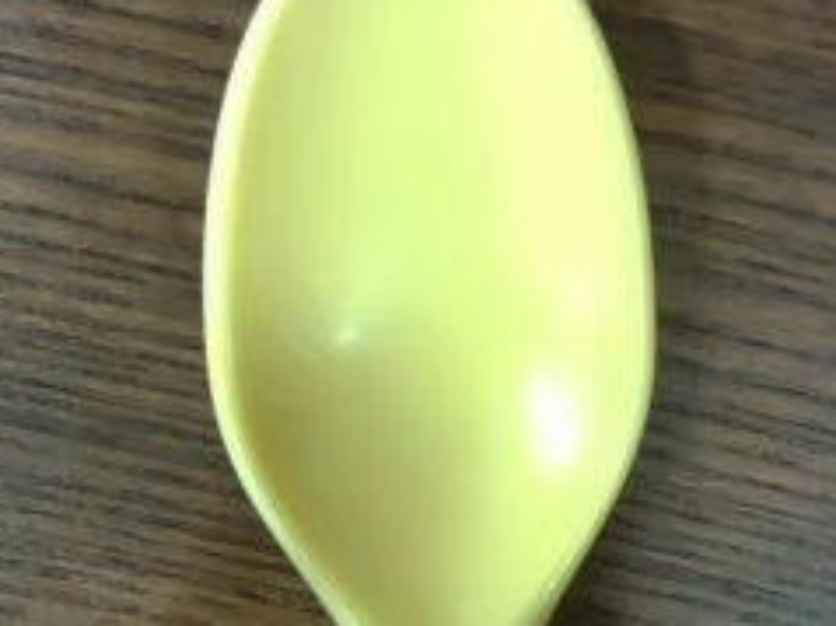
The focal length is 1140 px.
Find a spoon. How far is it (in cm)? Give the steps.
Pixel: (424, 218)
Endpoints: (239, 470), (624, 470)
Span in the image = 624 − 239 = 385 px
True span ≈ 3.0 cm
Distance = focal length × true span / span in the image = 1140 × 3.0 / 385 = 8.9 cm
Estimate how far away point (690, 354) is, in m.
0.09
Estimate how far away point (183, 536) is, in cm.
9.9
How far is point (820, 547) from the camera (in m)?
0.10
